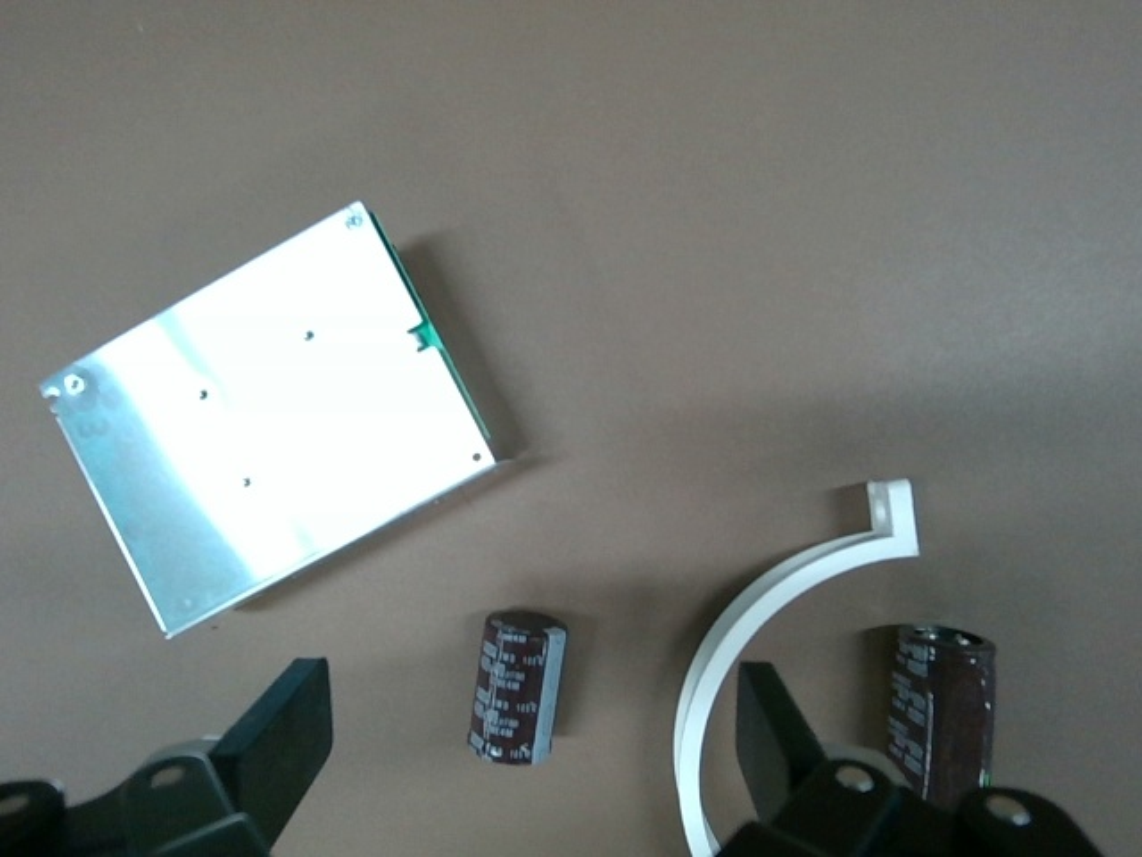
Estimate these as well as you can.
Scanning the photo from the right edge inward, does the white curved bracket show up earlier than the brown cylindrical capacitor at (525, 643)?
yes
Sweeping your eyes left to right across the picture, which one do you see second, the white curved bracket or the brown cylindrical capacitor?
the white curved bracket
